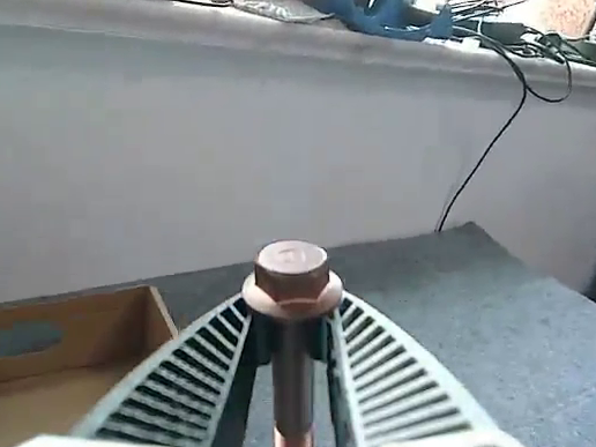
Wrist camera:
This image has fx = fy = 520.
depth to point x=595, y=86: 82.2 centimeters
camera range to point x=282, y=176: 57.7 centimeters
point x=151, y=179 vs point x=519, y=210 closest: point x=151, y=179
camera-to-point x=173, y=228 distance: 53.1 centimeters
